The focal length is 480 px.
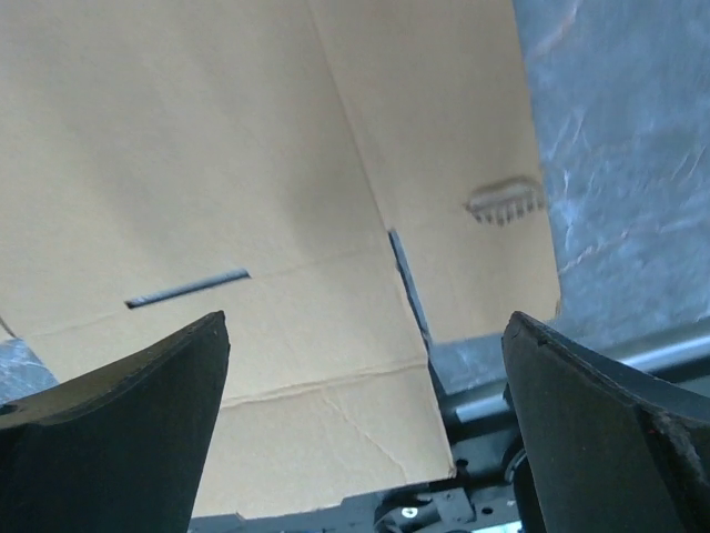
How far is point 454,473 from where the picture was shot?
9.45 inches

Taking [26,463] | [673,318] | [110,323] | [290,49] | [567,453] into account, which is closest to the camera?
[26,463]

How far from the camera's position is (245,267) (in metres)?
0.20

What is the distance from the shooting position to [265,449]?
0.25 metres

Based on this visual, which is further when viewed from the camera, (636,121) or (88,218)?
(88,218)

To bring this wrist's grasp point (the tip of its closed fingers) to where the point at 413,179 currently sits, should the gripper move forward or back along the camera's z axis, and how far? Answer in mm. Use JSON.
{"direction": "forward", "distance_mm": 25}

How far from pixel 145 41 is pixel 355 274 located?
0.361 feet

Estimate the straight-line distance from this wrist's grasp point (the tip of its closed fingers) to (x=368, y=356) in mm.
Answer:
70

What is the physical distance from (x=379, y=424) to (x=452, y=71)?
0.532 ft

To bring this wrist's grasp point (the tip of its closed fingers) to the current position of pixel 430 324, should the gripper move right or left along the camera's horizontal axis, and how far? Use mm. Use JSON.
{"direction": "right", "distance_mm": 29}

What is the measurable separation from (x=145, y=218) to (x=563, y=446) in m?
0.17

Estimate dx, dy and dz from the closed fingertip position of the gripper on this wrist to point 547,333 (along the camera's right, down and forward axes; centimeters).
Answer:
(4.5, 0.0, -3.1)

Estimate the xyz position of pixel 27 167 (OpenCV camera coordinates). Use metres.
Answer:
(-0.124, -0.038, 0.185)

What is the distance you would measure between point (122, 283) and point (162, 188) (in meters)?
0.05

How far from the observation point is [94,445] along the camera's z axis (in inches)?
3.07

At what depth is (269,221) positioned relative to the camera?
0.19 meters

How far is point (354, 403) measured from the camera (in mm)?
229

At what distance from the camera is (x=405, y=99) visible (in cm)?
16.2

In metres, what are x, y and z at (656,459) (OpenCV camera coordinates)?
(0.045, 0.028, 0.069)

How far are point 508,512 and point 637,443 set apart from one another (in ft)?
0.68

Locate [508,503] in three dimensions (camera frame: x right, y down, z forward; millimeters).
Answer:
(81, 124, 246)

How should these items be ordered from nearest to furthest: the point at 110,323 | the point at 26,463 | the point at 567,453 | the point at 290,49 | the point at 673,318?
the point at 26,463 → the point at 567,453 → the point at 290,49 → the point at 673,318 → the point at 110,323

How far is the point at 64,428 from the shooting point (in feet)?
0.23

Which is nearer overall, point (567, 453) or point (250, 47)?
point (567, 453)

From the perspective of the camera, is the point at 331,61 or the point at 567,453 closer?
the point at 567,453

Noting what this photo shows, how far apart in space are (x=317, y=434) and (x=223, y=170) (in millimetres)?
138

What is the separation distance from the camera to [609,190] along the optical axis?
0.17m
